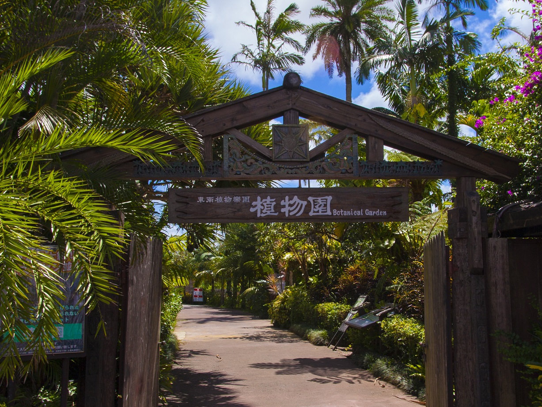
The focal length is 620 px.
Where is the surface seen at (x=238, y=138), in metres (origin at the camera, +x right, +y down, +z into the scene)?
(-0.30, -0.64, 6.12)

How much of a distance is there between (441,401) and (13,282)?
5133 mm

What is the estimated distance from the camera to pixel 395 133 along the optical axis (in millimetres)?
6148

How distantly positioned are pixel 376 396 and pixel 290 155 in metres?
5.33

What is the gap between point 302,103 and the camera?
618 cm

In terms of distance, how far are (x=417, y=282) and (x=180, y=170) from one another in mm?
8321

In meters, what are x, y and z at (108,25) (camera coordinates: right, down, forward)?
(-1.41, -1.56, 5.57)

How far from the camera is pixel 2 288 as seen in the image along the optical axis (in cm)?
334

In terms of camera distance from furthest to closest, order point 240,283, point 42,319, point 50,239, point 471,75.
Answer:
1. point 240,283
2. point 471,75
3. point 50,239
4. point 42,319

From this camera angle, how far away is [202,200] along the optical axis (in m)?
6.12

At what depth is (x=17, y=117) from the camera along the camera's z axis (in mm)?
5965

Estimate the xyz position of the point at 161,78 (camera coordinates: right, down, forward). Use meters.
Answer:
(-1.26, -1.46, 7.34)

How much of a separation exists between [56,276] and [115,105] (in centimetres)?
502

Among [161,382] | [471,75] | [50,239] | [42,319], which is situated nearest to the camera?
[42,319]

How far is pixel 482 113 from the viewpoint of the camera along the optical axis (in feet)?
29.3

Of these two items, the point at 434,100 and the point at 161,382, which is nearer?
the point at 161,382

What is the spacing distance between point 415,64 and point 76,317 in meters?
19.3

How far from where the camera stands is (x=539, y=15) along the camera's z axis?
698cm

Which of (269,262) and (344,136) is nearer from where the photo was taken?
(344,136)

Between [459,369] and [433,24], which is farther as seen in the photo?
[433,24]

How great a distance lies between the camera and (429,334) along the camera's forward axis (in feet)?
24.2

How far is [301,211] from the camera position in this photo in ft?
19.9

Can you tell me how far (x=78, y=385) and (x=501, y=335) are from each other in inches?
169
